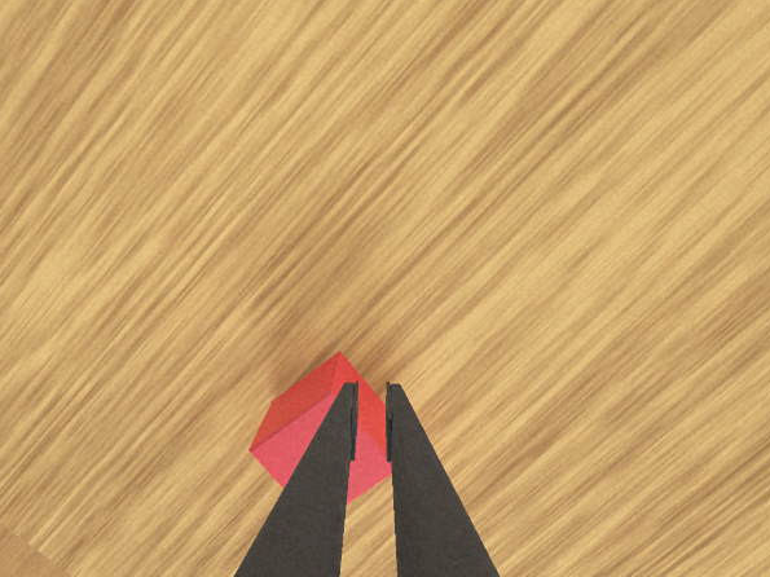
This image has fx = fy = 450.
Compute the displacement from the fingertips to the spot at x=80, y=66 in the end-effector frame. (in cm) No need to be exact.

12 to the left, 11 up, 6 forward

What horizontal-and-vertical displacement aligns the gripper with the spot at x=476, y=203? (in cm) No need to be exact.

4 to the right, 6 up

The gripper must shift which way to line up with the block at x=304, y=418, left or right?

left

What's the remaining forward stroke to the block at x=304, y=418? (in cm) No need to be exact. Just the number.

2

In this picture, how far from the camera is the spot at x=476, y=203? (in cm) No need to be exact. Just the number.

19

